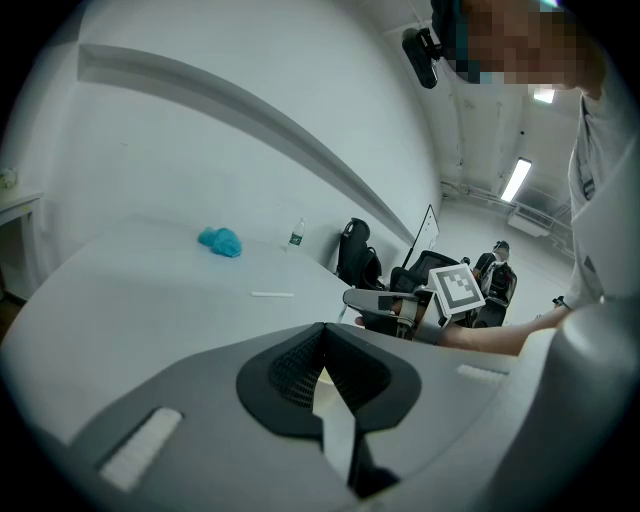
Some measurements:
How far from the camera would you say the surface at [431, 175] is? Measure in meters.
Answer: Around 2.272 meters.
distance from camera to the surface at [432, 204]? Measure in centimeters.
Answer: The camera is 277.2 centimeters from the surface at [432, 204].
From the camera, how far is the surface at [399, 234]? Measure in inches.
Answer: Depth: 98.3 inches.
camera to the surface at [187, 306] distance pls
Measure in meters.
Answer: Depth: 0.230 meters.
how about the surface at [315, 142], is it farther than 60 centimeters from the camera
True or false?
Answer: True.
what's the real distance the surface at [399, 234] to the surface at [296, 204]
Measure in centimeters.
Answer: About 210.6 centimeters.
